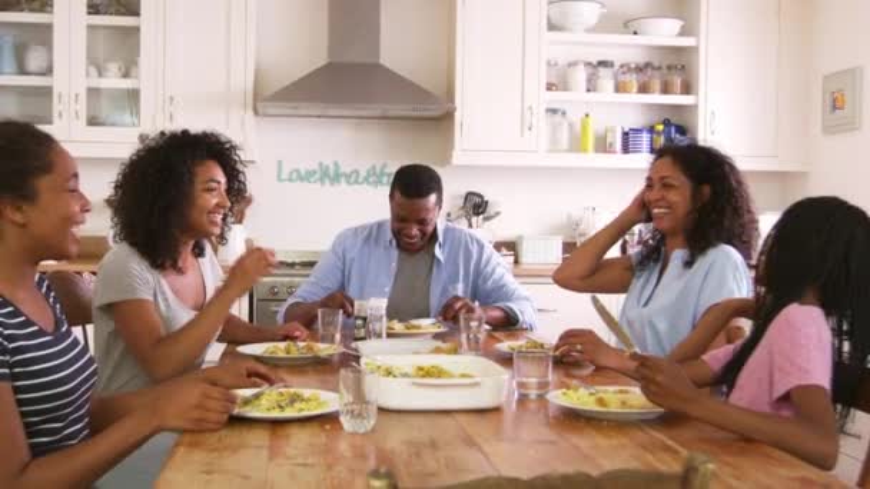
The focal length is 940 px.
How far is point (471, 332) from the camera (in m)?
2.21
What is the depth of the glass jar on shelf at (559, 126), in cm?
471.5
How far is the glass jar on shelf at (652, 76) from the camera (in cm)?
477.3
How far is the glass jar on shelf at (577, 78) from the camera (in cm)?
468.8
